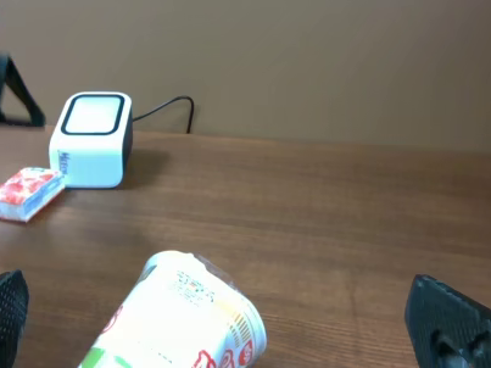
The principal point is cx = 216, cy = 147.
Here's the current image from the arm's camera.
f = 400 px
- Locate the white barcode scanner relative to the gripper fingertips. Express the answer as x, y, z in inches on the camera axes x right, y down, z forward.
= (-6.0, -1.7, 15.2)
